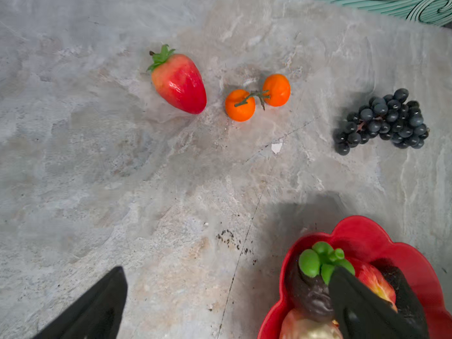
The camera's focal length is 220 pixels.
Horizontally, the fruit bowl @ (359, 235) is offset from the gripper to the right.
To line up on the red strawberry @ (175, 76), the camera view shows the gripper should go up.
Laterally, the red strawberry @ (175, 76) lies away from the gripper tips by two inches left.
The axial distance from the jaws to the red strawberry @ (175, 76) is eight inches.
The fingertips would come level with the fruit bowl @ (359, 235) after a forward move of five inches.
